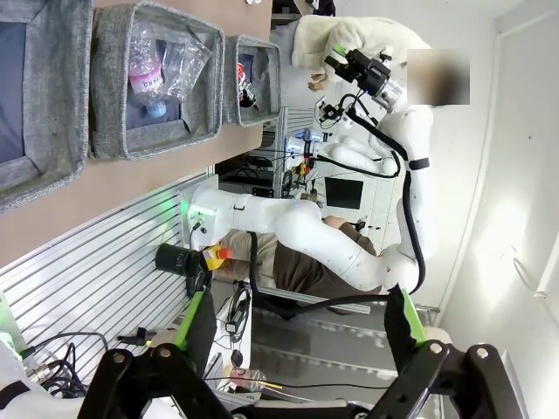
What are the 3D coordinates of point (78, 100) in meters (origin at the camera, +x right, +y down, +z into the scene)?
(-0.218, -0.121, 0.274)

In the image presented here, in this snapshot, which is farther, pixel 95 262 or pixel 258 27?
pixel 258 27

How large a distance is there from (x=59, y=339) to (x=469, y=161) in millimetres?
3813

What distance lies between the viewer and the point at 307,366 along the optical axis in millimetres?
3353

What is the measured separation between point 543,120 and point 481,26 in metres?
1.52

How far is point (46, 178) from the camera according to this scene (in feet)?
0.94

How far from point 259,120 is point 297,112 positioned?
5.107 ft

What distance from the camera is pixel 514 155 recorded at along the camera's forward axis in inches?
92.78

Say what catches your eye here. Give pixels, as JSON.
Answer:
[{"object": "clear plastic cup", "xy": [188, 57]}, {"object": "clear blue-capped bottle", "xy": [144, 80]}]

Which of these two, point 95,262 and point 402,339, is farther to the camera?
point 95,262

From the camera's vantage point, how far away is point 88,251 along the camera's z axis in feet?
1.90

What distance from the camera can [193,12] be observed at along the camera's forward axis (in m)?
0.54

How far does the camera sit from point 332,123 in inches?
79.48

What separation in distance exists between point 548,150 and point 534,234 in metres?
0.65

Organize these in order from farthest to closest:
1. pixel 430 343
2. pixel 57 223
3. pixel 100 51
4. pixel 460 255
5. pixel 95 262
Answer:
pixel 460 255 > pixel 95 262 > pixel 57 223 > pixel 100 51 > pixel 430 343

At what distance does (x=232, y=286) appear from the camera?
1280mm

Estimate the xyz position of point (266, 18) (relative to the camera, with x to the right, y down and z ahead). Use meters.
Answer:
(-0.051, -0.645, 0.908)

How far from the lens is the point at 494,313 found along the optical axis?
232.1 centimetres
